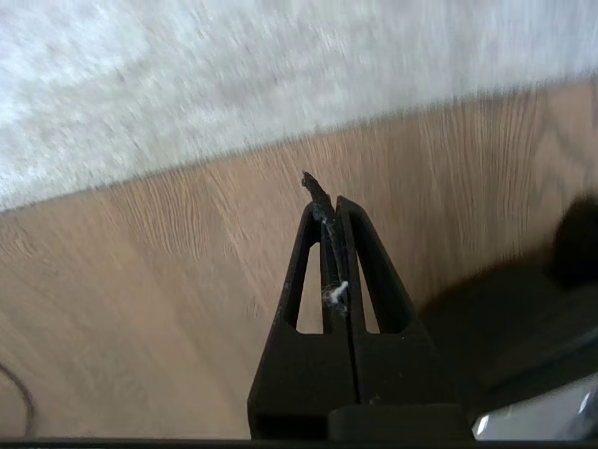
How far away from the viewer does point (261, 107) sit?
about 42.6 centimetres
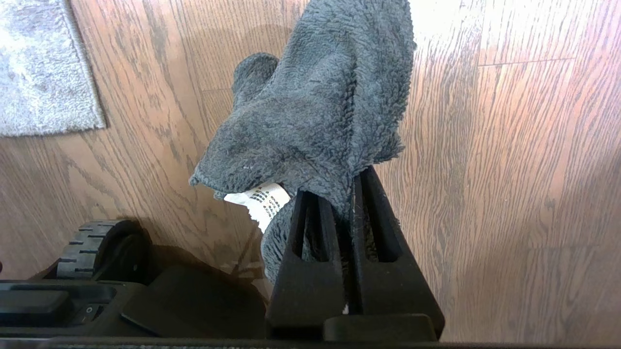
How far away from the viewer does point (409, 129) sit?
about 42.1 centimetres
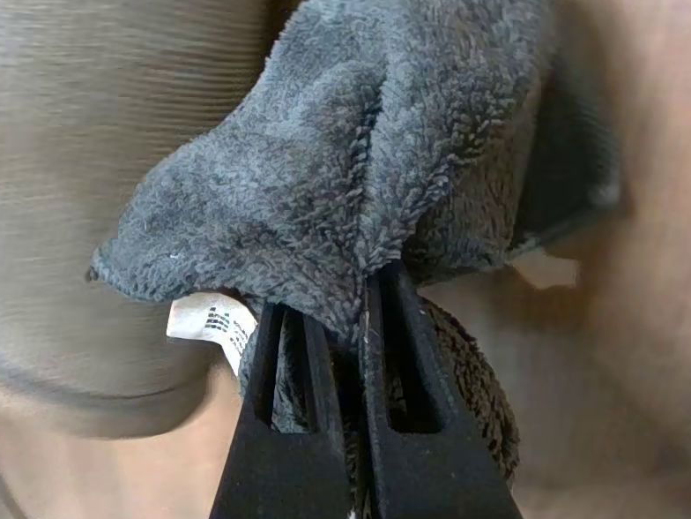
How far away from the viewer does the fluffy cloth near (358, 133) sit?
about 11.5 centimetres
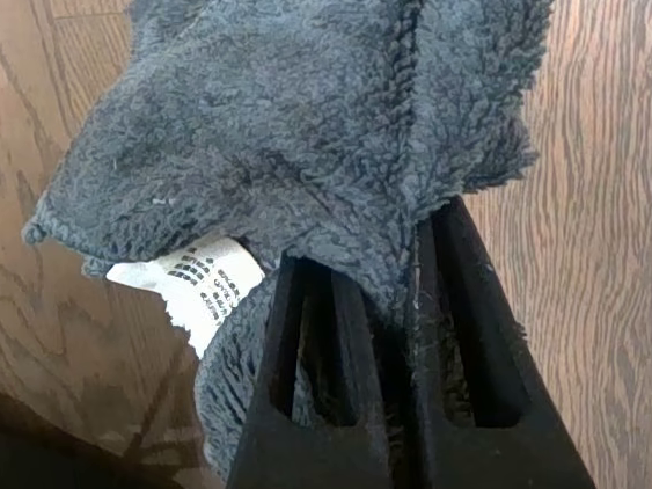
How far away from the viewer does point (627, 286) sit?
about 46.6 centimetres
